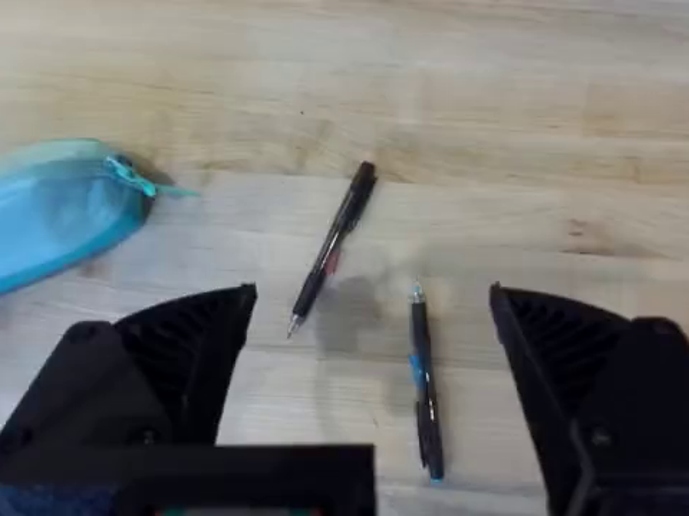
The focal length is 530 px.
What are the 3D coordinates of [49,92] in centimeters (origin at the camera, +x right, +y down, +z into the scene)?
(-23.8, -13.4, 43.3)

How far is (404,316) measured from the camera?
0.40m

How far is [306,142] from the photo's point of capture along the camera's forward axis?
412 millimetres

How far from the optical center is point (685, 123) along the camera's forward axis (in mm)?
388

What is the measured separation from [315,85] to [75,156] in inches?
7.08

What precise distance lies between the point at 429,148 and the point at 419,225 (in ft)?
0.20

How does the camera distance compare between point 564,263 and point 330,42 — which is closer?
point 564,263

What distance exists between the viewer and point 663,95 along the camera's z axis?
39.1 centimetres

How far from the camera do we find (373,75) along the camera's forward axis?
411 mm

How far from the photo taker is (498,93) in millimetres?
402

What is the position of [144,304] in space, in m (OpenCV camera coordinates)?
(-0.155, 0.036, 0.415)

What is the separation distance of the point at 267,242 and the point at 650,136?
12.00 inches

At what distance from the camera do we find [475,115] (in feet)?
1.32

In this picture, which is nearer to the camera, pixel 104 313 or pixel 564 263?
pixel 564 263

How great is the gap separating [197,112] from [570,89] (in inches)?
11.53

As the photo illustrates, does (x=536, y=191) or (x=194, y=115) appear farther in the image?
(x=194, y=115)

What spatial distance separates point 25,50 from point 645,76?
1.623 ft

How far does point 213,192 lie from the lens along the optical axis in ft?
1.36

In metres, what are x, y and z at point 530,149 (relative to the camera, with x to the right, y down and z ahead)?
(0.143, -0.084, 0.397)

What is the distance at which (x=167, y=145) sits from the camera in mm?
421

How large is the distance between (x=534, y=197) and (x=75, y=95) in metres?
0.37
